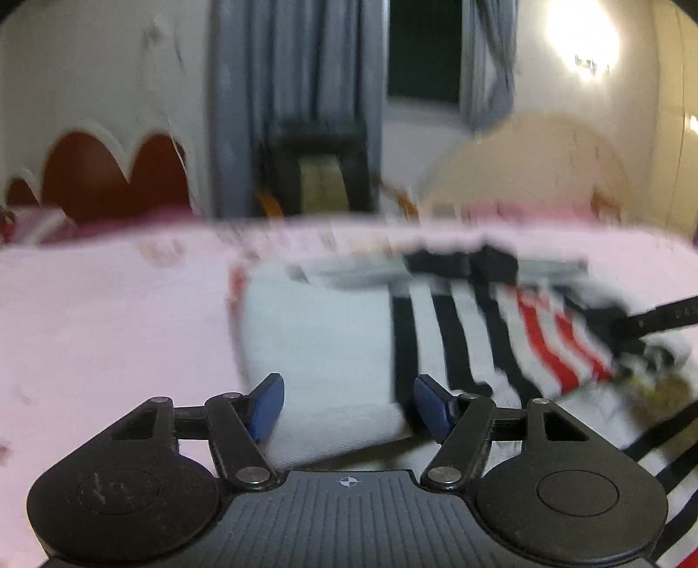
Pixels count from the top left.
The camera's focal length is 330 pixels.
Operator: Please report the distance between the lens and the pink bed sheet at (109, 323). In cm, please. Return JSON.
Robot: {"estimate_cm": 24.0}
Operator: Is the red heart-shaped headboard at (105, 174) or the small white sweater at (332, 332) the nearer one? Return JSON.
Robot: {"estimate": "small white sweater"}
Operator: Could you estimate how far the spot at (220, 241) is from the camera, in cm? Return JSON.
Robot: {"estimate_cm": 38.5}
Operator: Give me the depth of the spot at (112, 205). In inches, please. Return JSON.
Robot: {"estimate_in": 51.1}
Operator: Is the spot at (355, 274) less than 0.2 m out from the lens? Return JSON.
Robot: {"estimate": false}
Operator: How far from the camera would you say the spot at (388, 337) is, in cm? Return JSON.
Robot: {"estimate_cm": 23.0}
